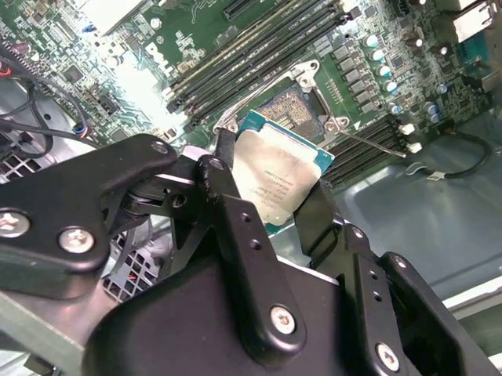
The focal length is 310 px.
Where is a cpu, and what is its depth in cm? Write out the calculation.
Location: (277, 175)
Edge pixels: (235, 144), (305, 197)
Apparent size = sqrt((305 - 235)**2 + (197 - 144)**2) = 88 px
Actual size ~ 4.2 cm
Depth = focal length * actual size / apparent size = 310 * 4.2 / 88 = 14.8 cm
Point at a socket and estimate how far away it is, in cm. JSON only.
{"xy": [294, 106], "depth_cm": 26.2}
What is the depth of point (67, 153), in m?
0.29
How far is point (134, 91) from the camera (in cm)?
25.4
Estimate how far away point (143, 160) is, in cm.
9.3
